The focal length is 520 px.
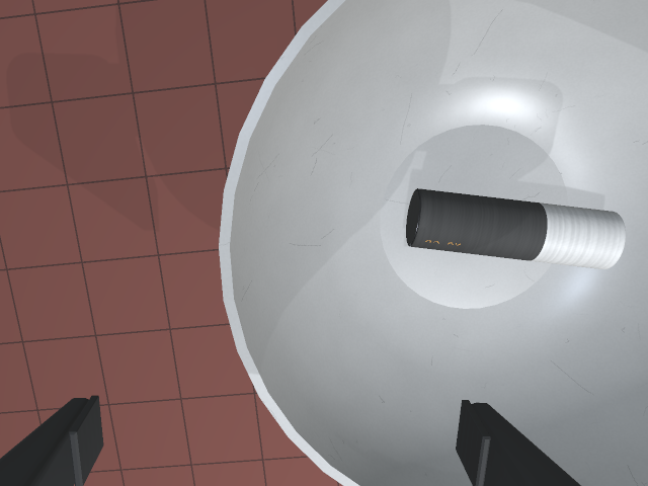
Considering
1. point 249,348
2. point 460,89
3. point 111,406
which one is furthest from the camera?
point 111,406

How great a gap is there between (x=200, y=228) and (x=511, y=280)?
12.4 centimetres

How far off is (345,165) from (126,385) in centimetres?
13.1

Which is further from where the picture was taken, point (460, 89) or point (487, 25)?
point (460, 89)

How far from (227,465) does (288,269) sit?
4.18 inches

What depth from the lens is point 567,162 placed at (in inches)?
7.90

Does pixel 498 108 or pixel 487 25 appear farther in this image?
pixel 498 108

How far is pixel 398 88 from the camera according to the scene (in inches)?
7.20

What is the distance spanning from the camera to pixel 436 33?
6.67 inches

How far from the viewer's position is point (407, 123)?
0.636 ft

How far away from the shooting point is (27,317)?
0.211m

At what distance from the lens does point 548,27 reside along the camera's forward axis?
172 mm

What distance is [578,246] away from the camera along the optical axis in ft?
0.604

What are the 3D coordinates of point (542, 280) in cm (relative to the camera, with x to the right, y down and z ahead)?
(8.4, 1.5, 21.0)

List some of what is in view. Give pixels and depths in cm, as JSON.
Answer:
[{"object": "battery", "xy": [514, 229], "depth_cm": 18.2}, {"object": "bowl", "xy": [473, 325], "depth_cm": 21.2}]

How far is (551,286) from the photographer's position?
0.210 metres

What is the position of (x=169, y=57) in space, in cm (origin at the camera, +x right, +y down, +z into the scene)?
(-5.8, -7.0, 19.2)

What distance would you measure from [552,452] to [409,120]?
0.410ft
